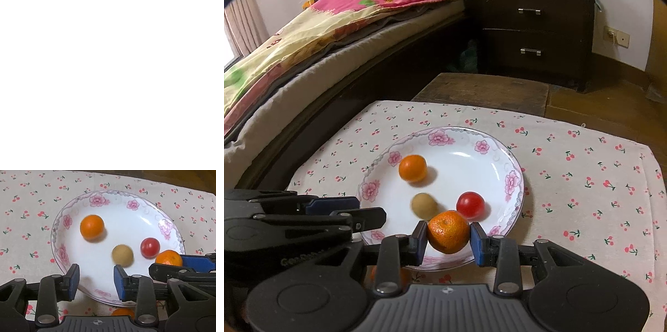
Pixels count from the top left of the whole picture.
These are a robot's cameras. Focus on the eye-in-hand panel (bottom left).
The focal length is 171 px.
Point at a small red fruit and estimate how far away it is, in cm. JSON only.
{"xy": [150, 247], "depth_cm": 22.5}
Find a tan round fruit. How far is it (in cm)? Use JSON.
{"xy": [122, 255], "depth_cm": 21.6}
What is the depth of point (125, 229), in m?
0.26
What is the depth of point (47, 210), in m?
0.28
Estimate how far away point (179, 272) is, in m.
0.14
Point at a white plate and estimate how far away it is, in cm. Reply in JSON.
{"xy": [116, 199], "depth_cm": 28.0}
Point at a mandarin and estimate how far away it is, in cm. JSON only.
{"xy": [169, 257], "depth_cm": 17.4}
